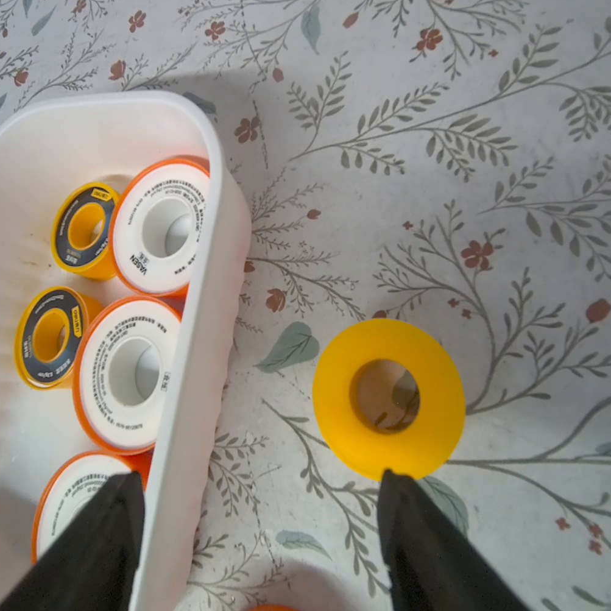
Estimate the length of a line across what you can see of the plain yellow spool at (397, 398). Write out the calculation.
Actual size ≈ 5.8 cm
Edges: (313, 401), (464, 396)
Size in the image = √((464 − 313)² + (401 − 396)²) = 151 px
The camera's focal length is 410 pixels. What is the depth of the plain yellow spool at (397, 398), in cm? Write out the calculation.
Distance from the camera = focal length × actual size ÷ size in the image = 410 × 5.8 ÷ 151 = 15.7 cm
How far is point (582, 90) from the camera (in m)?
0.19
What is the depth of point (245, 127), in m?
0.25
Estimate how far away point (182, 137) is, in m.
0.22
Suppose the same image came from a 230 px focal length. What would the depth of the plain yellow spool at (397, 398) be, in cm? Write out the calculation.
Distance from the camera = focal length × actual size ÷ size in the image = 230 × 5.8 ÷ 151 = 8.8 cm
